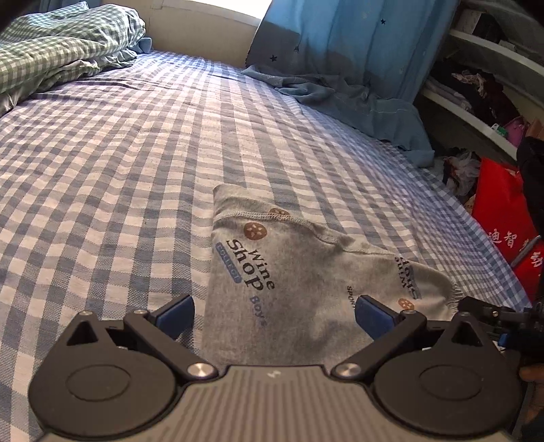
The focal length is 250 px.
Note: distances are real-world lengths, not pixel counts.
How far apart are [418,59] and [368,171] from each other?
1.075 metres

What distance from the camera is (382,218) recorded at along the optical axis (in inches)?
15.27

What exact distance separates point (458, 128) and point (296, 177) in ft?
4.704

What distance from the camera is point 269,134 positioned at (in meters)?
0.446

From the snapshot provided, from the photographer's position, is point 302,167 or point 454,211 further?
point 454,211

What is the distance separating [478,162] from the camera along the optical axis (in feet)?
2.817

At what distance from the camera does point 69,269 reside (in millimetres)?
132

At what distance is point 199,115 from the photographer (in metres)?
0.398

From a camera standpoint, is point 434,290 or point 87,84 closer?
point 434,290

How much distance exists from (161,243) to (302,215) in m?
0.163

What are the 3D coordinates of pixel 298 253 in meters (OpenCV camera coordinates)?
(0.016, 0.013, 0.175)

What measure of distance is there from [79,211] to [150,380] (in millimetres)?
188

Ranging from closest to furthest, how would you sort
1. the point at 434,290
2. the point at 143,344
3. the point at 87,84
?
1. the point at 143,344
2. the point at 434,290
3. the point at 87,84

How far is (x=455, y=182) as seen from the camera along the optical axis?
907mm

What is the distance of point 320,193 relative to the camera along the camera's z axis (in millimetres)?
347

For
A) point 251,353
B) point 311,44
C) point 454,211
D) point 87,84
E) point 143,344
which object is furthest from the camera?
point 311,44

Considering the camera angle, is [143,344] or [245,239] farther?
[245,239]

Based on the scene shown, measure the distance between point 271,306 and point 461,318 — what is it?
10.2 cm

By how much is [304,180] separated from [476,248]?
0.570 meters

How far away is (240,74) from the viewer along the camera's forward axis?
0.877 metres

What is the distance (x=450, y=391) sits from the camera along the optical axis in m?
0.042

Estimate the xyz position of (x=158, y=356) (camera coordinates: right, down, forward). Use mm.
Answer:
(-36, 37, 65)

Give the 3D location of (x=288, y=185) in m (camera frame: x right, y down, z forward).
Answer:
(0.018, -0.066, 0.329)
